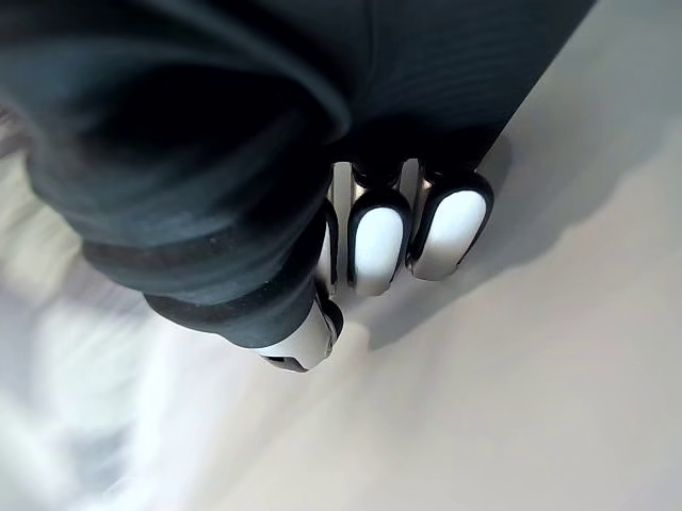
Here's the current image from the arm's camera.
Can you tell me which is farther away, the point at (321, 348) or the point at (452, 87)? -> point at (321, 348)
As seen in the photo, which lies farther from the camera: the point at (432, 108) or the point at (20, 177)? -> point at (20, 177)
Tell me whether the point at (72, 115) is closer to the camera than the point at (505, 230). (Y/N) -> Y
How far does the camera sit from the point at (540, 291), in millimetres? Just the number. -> 117
